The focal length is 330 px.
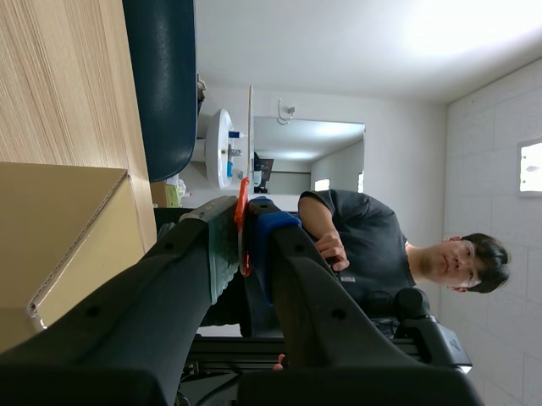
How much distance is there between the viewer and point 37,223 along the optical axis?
147mm

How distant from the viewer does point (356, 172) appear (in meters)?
2.879

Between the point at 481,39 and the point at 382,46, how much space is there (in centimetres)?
53.2

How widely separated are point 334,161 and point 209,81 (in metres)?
1.374

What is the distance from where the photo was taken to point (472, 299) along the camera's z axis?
2.419m

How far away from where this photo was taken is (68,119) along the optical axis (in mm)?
308

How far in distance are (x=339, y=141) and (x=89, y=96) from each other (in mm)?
2780

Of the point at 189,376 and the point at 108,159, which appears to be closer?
the point at 108,159

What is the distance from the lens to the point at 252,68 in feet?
7.714

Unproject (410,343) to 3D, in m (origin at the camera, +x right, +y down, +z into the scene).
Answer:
(0.367, 0.391, 0.897)

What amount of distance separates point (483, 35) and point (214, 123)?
1.707 metres

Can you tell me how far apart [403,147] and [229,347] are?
2424 mm

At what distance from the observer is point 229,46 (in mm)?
2072

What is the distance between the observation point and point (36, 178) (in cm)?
17.7

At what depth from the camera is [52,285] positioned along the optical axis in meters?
0.125

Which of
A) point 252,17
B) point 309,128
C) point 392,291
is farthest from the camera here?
point 309,128

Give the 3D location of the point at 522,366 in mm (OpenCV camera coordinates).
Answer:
(1511, 1021, 2008)

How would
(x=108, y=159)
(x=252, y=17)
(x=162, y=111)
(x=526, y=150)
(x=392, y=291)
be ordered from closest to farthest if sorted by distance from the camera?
(x=108, y=159) < (x=162, y=111) < (x=392, y=291) < (x=252, y=17) < (x=526, y=150)

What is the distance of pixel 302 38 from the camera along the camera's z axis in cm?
193.9

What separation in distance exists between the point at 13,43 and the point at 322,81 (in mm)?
2476

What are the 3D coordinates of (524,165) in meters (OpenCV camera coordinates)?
(1.550, -0.222, 2.039)

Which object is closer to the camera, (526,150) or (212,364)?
(212,364)

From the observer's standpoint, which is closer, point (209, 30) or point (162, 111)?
point (162, 111)
